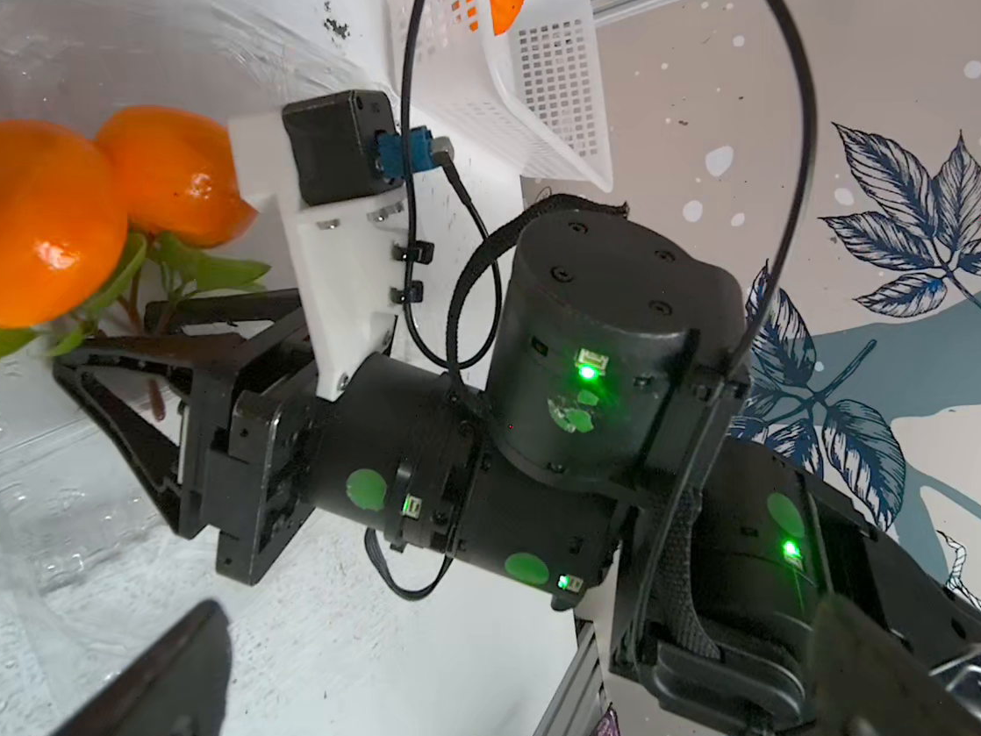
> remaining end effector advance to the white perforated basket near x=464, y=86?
The white perforated basket: 389 millimeters.
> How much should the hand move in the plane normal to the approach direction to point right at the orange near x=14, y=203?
It's 140 millimeters left and 34 millimeters up.
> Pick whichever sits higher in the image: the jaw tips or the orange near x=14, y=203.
The orange near x=14, y=203 is higher in the image.
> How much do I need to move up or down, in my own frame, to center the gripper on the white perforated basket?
Go 15 millimeters up.
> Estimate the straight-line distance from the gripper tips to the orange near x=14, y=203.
Something like 172 millimeters.
